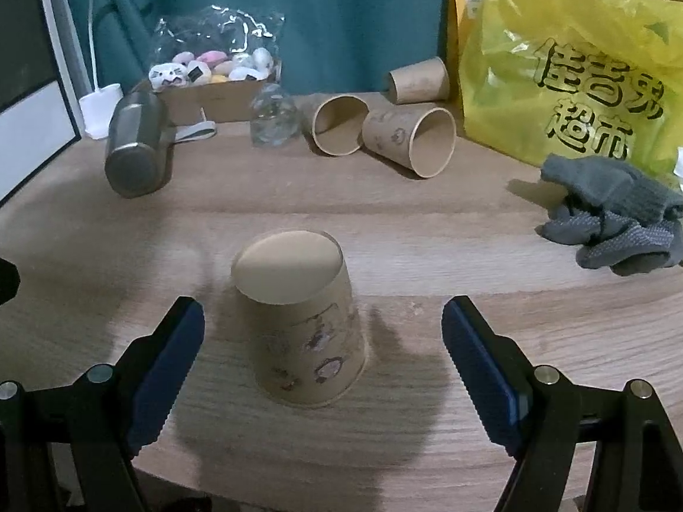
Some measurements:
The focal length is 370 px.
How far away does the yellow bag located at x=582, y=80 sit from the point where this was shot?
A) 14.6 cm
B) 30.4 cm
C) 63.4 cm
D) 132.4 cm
B
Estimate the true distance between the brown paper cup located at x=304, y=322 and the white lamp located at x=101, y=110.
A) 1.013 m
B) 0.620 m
B
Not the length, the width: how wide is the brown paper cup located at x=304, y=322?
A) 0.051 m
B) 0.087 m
A
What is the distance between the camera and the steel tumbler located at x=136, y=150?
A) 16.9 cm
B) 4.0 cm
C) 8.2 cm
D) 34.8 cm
D
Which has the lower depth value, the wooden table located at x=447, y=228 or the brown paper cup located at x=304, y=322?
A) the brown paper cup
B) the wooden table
A
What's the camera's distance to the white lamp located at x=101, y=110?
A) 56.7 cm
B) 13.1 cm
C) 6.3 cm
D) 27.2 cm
A
